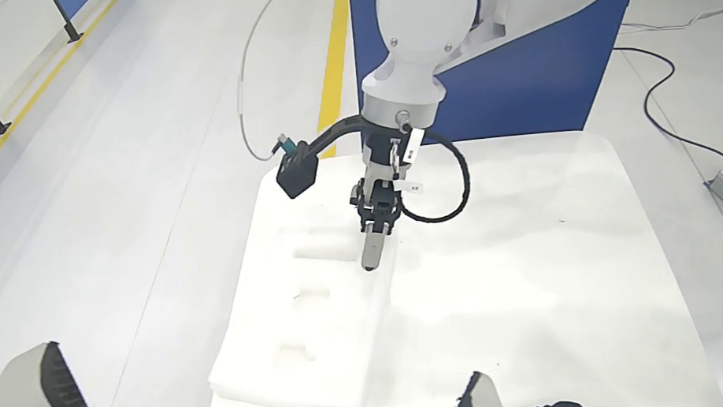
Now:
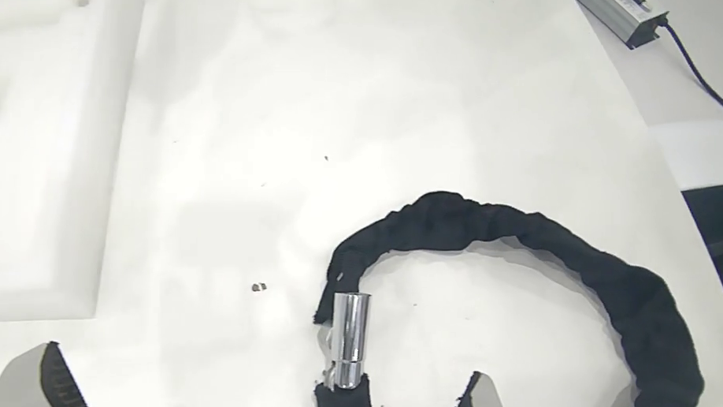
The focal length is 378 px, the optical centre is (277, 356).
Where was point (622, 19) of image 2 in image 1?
out of view
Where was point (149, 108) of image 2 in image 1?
[394, 314]
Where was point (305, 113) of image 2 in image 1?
[488, 335]
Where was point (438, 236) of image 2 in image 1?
out of view
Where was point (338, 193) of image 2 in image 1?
[505, 387]
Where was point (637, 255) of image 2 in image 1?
out of view
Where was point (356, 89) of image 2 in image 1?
[521, 326]
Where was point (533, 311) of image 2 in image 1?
out of view
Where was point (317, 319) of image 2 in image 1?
out of view
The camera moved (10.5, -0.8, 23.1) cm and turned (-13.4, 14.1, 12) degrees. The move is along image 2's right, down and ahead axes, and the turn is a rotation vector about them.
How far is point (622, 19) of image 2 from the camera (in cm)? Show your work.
In image 1: out of view, so can't triangulate
Depth ≈ 94.5 cm
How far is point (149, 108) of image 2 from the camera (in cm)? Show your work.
In image 1: (394, 314)
Lens distortion: too large to triangulate
Depth ≈ 28.3 cm
